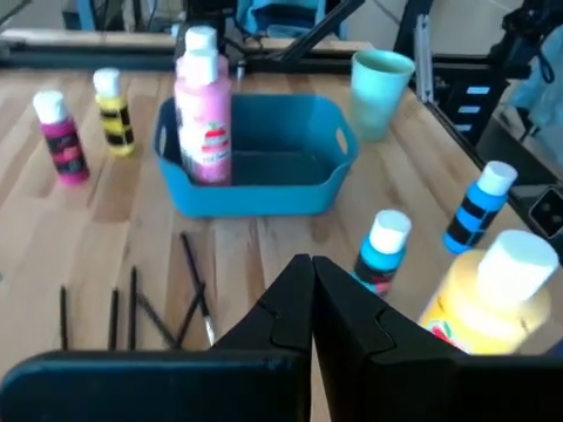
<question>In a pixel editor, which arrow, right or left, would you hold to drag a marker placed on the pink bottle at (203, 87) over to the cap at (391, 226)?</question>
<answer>right</answer>
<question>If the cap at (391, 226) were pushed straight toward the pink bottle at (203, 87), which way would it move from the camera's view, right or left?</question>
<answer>left</answer>
